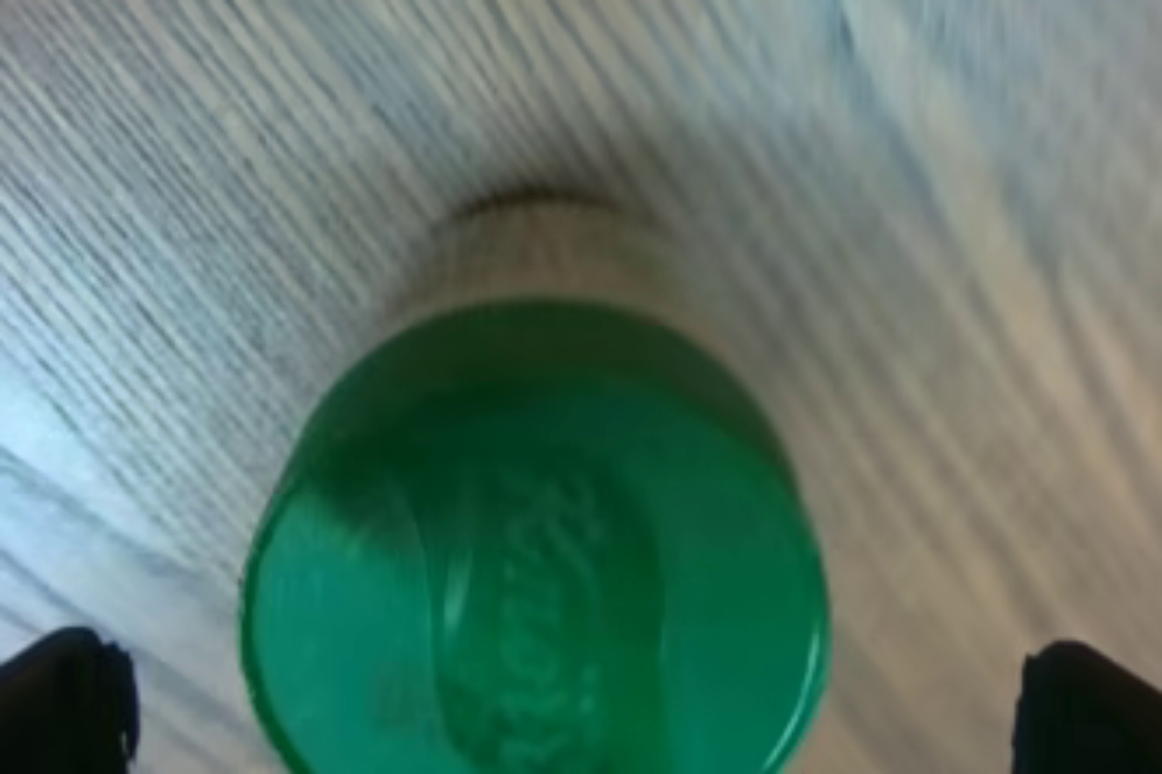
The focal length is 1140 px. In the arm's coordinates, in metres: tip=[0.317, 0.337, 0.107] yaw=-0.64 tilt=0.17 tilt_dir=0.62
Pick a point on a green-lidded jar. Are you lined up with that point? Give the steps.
Green-lidded jar: at (533, 614)
Going straight down, the gripper lands at: (587, 555)
Gap right in the picture ~ -0.005 m
Gap up in the picture ~ -0.006 m
Picture right, in the arm's axes = (cos(yaw), sin(yaw)) = (cos(-0.64), sin(-0.64)) = (0.802, -0.597)
Picture up, in the arm's axes = (-sin(yaw), cos(yaw)) = (0.597, 0.802)
Move = gap right * picture right + gap up * picture up = -0.005 * (0.802, -0.597) + (-0.006) * (0.597, 0.802) = (-0.008, -0.002) m
Goal = tip + move = (0.317, 0.337) + (-0.008, -0.002) = (0.309, 0.335) m
Length of the move = sqrt((-0.008)**2 + (-0.002)**2) = 0.008 m
Lined up (within 0.02 m)? 0.008 < 0.02, so yes
